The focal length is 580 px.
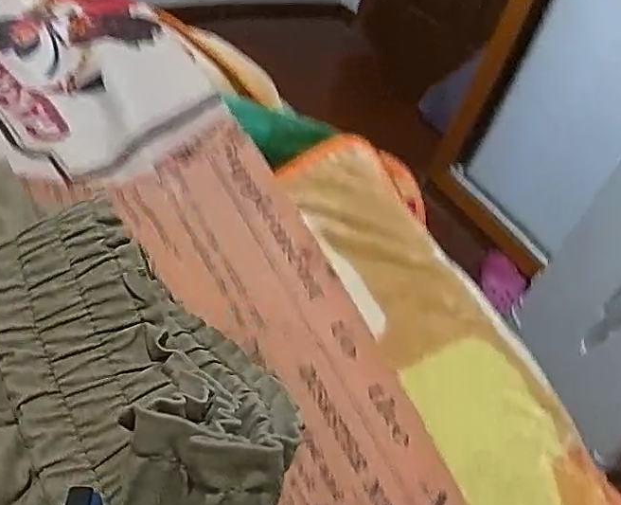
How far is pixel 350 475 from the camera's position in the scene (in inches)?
10.05

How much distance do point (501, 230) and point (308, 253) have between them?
1.138 m

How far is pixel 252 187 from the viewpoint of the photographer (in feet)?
1.306

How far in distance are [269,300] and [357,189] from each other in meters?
0.139

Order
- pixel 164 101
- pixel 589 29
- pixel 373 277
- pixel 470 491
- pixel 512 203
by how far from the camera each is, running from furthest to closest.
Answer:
pixel 512 203
pixel 589 29
pixel 164 101
pixel 373 277
pixel 470 491

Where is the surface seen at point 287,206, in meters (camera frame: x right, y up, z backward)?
(-0.015, 0.031, -0.389)

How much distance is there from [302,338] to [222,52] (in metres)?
0.304

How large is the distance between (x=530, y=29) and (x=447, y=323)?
1.071 m

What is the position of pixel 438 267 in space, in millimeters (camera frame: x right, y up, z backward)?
(95, -9, -427)

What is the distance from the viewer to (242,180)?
402mm

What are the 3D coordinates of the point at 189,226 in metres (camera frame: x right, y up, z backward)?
(-0.078, 0.017, -0.375)

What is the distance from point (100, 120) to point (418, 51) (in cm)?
195.3

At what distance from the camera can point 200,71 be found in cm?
46.7

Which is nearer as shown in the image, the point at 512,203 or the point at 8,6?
the point at 8,6

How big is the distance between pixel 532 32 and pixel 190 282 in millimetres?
1185

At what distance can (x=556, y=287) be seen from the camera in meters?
1.024

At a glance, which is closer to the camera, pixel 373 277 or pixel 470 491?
pixel 470 491

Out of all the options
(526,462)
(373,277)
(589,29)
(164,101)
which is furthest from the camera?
(589,29)

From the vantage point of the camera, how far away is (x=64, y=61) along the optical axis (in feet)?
1.479

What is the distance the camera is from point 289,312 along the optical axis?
1.092ft

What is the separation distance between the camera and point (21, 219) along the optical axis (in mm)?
270

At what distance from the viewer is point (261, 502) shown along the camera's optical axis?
8.5cm

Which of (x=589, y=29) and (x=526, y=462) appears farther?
(x=589, y=29)
